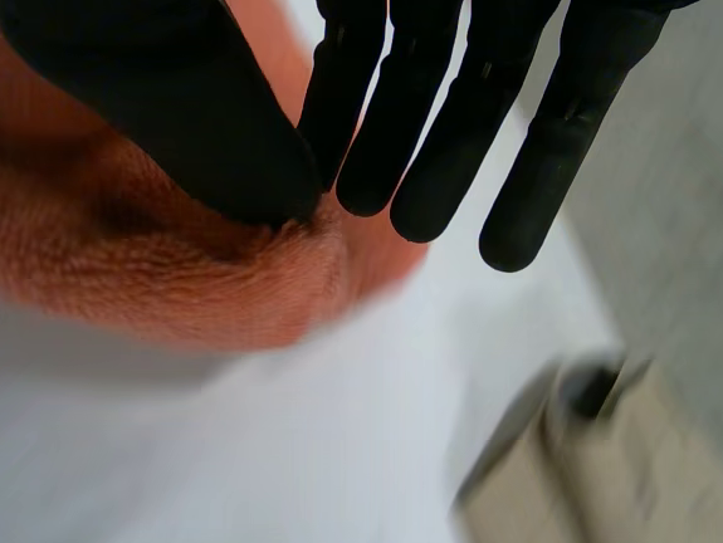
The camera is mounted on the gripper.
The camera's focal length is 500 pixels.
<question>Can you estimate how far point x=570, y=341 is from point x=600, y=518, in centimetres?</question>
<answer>24.5</answer>
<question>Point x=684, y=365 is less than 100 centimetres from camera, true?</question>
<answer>Yes</answer>
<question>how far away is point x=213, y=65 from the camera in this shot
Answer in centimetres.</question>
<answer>6.0</answer>
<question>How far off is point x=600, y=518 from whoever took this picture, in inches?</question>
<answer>9.6</answer>
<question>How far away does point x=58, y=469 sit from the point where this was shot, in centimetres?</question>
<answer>12.9</answer>
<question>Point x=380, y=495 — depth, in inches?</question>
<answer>8.5</answer>
